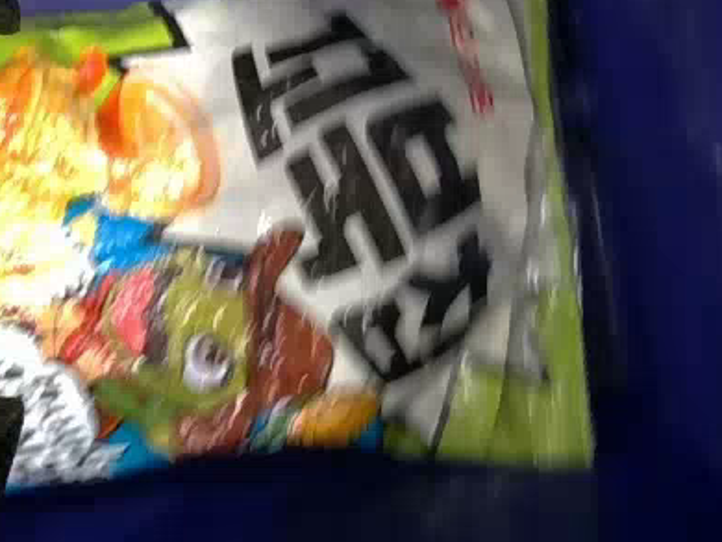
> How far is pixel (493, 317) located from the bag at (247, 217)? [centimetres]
Around 7.6cm, point to point.
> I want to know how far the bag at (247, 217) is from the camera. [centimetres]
I'd estimate 19.8cm.
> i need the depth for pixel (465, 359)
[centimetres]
About 21.5cm.
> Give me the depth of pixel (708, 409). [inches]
The camera is 8.0in from pixel (708, 409).
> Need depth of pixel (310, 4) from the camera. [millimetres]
Pixel (310, 4) sits about 210mm away.
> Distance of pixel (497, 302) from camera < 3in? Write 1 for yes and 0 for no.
0
